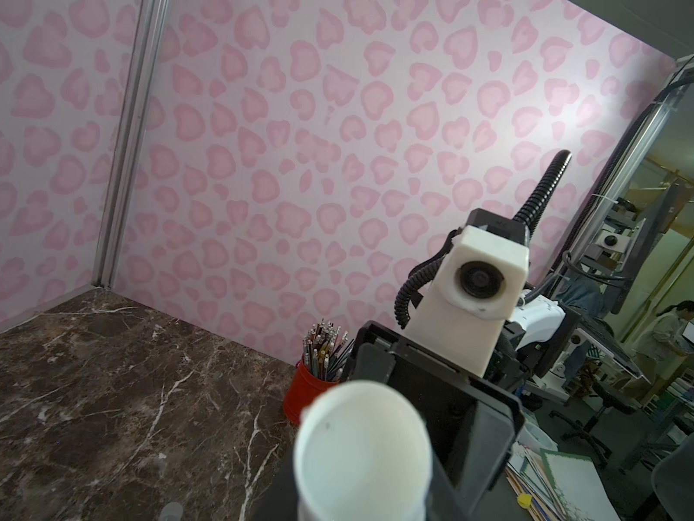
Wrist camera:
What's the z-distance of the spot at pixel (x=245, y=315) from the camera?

78.2 centimetres

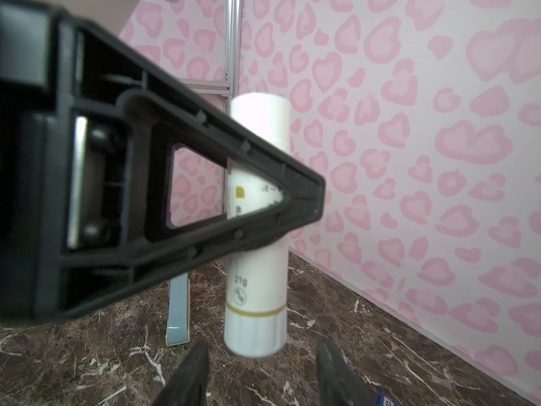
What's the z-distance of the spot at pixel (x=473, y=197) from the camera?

42.7 centimetres

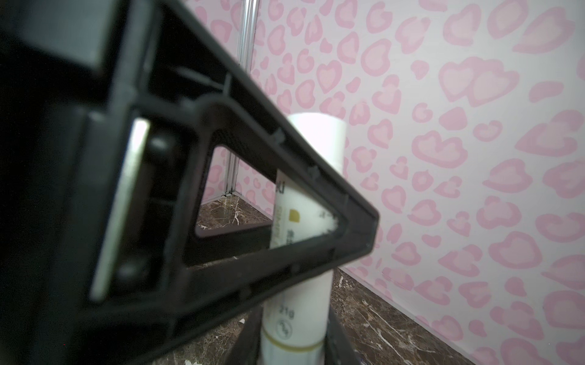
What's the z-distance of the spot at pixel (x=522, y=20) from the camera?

34.6 centimetres

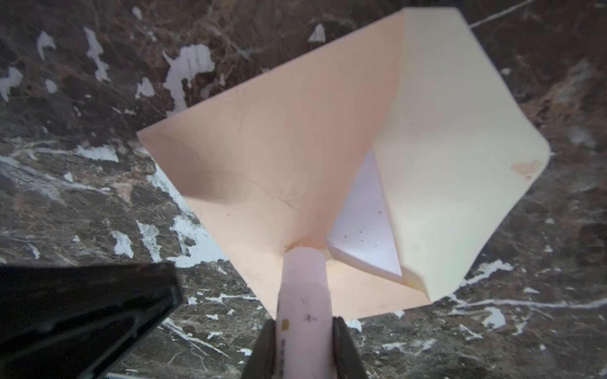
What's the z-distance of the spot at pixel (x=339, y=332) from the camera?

8.2 centimetres

